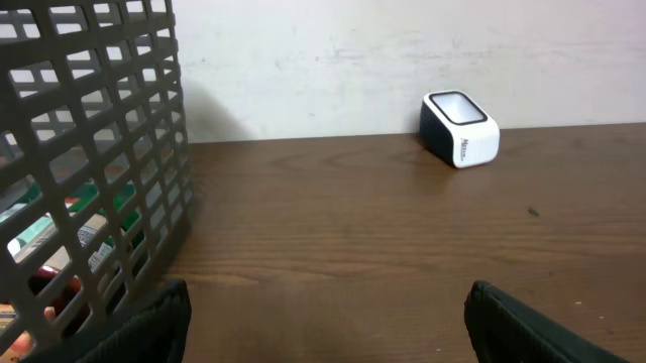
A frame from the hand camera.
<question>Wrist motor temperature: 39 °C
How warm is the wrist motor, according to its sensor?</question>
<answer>39 °C</answer>
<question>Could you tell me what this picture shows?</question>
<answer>A brown wooden surface against a white wall, with a small black and white device at the back, a dark lattice-sided basket holding assorted items on the left, and dark gripper fingers at the bottom edge.</answer>
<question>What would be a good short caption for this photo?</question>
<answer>Basket and small device on a wooden table</answer>
<question>When you look at this picture and think about how far things are from the camera, which would you say is nearer, point 281,139 or the scanner seen at 460,129?</question>
<answer>The scanner seen at 460,129.</answer>
